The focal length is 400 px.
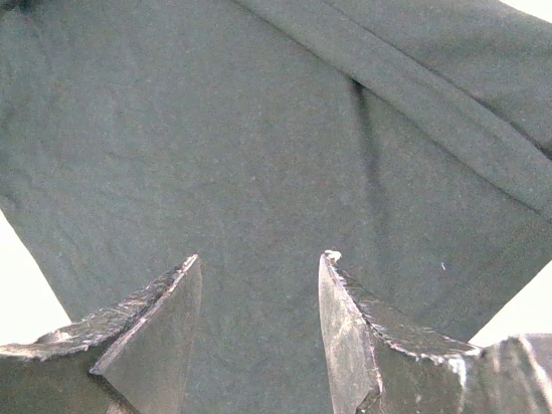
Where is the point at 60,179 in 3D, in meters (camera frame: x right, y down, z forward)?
(-0.212, -0.027, 0.387)

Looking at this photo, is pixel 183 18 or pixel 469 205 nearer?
pixel 469 205

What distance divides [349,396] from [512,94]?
222mm

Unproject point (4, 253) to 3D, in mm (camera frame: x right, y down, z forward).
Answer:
(-293, 50, 419)

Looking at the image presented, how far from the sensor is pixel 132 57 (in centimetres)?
36.1

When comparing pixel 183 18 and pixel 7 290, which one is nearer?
pixel 183 18

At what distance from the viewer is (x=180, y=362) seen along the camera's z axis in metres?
0.115

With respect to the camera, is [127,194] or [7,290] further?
[7,290]

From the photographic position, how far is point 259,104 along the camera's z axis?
0.304 metres

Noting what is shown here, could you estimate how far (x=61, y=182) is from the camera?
386 mm

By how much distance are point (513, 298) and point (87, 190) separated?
13.87 inches

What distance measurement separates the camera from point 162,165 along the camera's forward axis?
0.337 meters

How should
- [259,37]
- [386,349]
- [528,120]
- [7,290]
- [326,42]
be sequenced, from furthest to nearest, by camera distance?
[7,290] → [259,37] → [326,42] → [528,120] → [386,349]

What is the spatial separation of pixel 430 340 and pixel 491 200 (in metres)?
0.189

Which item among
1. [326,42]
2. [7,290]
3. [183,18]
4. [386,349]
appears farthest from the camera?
[7,290]

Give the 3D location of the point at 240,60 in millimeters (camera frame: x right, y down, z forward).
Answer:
(-28, -115, 314)

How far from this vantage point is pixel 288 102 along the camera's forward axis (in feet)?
0.966

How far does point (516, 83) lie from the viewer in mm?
236

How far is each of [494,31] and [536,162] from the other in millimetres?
88

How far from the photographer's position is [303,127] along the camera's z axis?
0.943ft

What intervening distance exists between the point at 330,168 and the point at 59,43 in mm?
319

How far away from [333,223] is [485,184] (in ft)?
0.315

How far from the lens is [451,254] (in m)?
0.239
